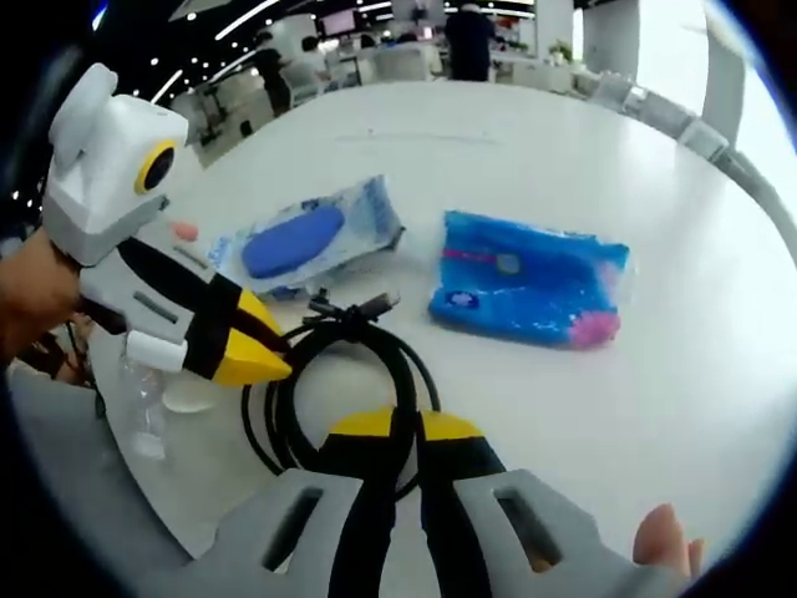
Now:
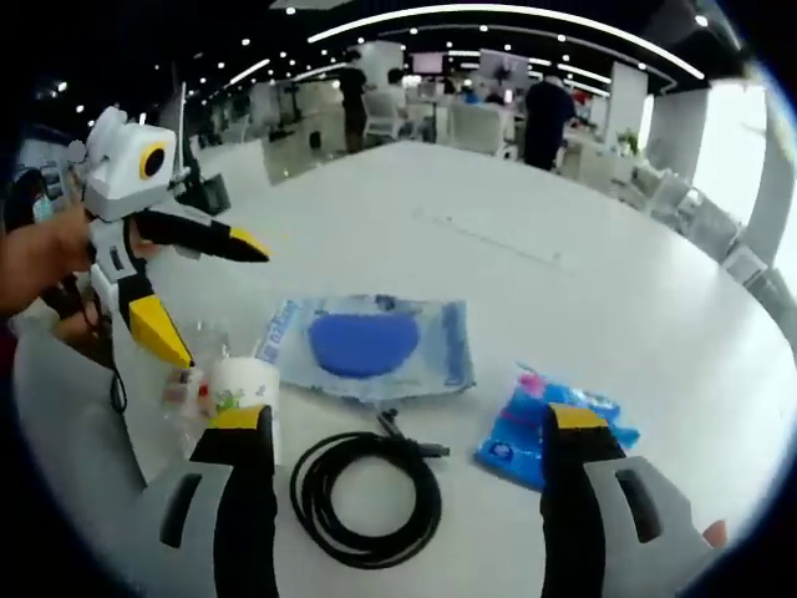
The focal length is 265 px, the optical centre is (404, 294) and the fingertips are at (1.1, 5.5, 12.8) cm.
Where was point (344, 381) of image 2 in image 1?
[273, 279]
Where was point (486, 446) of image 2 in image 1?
[439, 295]
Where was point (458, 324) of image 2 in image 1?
[378, 191]
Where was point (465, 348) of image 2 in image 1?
[387, 206]
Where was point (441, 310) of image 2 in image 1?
[362, 190]
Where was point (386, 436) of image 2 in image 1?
[320, 317]
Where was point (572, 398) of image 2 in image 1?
[527, 230]
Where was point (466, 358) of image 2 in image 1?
[389, 214]
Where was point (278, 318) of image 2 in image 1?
[213, 253]
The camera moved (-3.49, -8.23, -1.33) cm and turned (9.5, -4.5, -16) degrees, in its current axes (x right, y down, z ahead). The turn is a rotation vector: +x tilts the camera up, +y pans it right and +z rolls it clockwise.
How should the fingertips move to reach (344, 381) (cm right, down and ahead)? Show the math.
Match in image 1: (273, 279)
Lens distortion: too large to triangulate
Depth ≈ 22.0 cm
Right of the camera ≈ -5.2 cm
Down from the camera ≈ 7.7 cm
Offset = (right, down, depth) − fingertips = (-5.2, 7.7, 22.0) − (1.1, 5.5, 12.8) = (-6.3, 2.2, 9.2) cm
Between the fingers? no
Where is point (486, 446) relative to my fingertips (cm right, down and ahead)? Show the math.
Match in image 1: (439, 295)
Lens distortion: too large to triangulate
Depth ≈ 17.5 cm
Right of the camera ≈ 6.4 cm
Down from the camera ≈ 11.9 cm
Offset = (right, down, depth) − fingertips = (6.4, 11.9, 17.5) − (1.1, 5.5, 12.8) = (5.3, 6.4, 4.7) cm
Between the fingers? no
